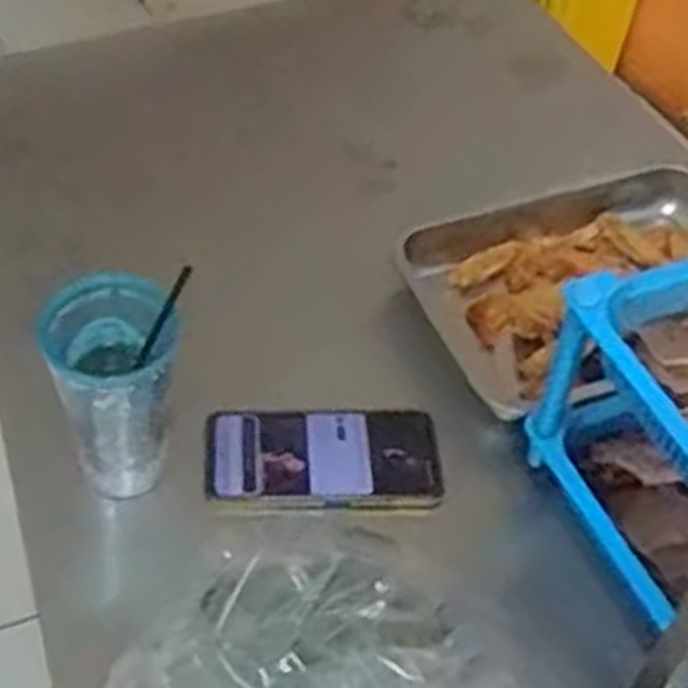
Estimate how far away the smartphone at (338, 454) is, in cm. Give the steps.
Edge pixels: (203, 462), (440, 462)
True size across the line of sight: about 17.4 cm
Size in pixels = 440 - 203 = 237 px
Focal length: about 1060 px
Distance = focal length * true size / size in pixels = 1060 * 17.4 / 237 = 77.8 cm
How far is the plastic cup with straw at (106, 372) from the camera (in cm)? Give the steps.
Edge pixels: (73, 280), (149, 491)
True size across the line of sight: about 15.6 cm
Size in pixels = sqrt((149 - 73)^2 + (491 - 280)^2) = 224 px
Distance = focal length * true size / size in pixels = 1060 * 15.6 / 224 = 73.8 cm
